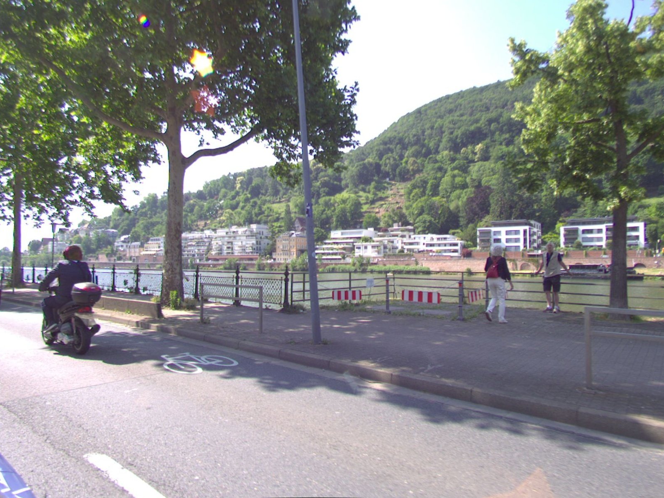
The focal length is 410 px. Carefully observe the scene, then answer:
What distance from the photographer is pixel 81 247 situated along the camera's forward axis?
648 cm

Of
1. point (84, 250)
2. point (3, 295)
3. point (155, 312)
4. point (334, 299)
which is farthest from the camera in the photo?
point (3, 295)

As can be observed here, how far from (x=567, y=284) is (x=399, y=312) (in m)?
4.81

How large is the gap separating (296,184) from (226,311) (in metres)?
5.90

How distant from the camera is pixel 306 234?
23.1ft

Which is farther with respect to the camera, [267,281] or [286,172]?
[286,172]

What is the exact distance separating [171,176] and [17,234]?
16.5 meters

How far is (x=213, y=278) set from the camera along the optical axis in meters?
14.4

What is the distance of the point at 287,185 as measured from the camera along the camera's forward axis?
618 inches

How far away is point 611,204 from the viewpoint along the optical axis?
9935 millimetres

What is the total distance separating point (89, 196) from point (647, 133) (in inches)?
1151

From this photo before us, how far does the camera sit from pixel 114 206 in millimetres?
22750

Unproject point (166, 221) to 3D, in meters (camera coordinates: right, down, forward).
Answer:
(-5.02, -0.79, 12.32)

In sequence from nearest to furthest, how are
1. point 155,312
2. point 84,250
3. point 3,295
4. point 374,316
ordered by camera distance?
1. point 84,250
2. point 155,312
3. point 374,316
4. point 3,295

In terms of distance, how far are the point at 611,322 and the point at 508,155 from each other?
15.3 ft

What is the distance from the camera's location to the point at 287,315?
37.5 feet

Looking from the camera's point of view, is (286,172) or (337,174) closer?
(337,174)

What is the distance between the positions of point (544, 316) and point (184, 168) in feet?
35.7

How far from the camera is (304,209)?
23.2 ft

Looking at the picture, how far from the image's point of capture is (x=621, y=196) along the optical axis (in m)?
9.52

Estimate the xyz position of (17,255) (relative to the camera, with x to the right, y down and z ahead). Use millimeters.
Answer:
(-17733, 372, 22614)

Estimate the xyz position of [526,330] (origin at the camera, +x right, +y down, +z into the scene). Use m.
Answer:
(3.95, 1.62, 8.63)
